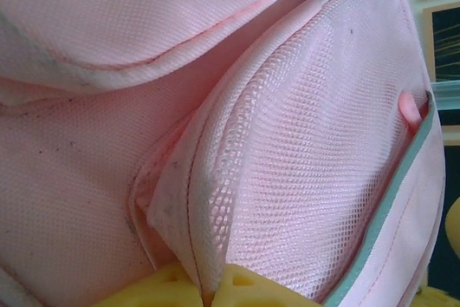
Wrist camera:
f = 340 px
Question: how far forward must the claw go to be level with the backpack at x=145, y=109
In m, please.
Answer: 0.019

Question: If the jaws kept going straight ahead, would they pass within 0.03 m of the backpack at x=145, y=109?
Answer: No

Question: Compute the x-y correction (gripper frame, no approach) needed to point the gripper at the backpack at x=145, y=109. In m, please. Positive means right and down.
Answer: -0.017, -0.042

